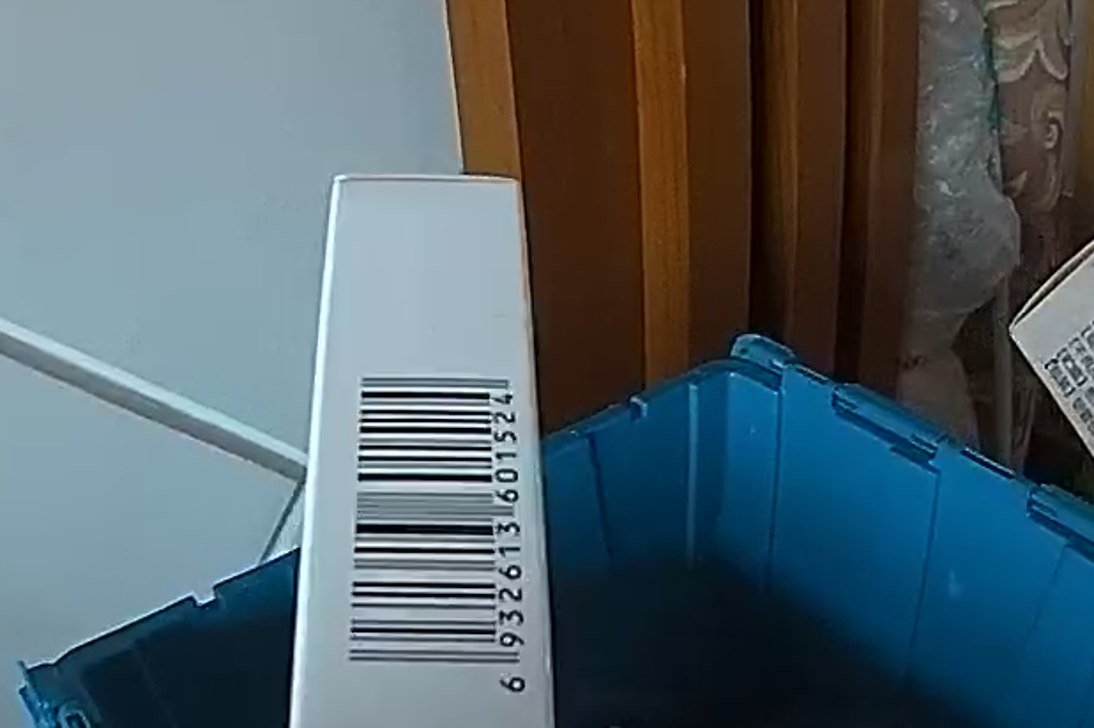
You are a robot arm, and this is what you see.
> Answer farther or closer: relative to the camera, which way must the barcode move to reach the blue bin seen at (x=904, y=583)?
farther
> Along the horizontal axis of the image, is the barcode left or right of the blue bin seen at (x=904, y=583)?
left
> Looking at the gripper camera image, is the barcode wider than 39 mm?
no
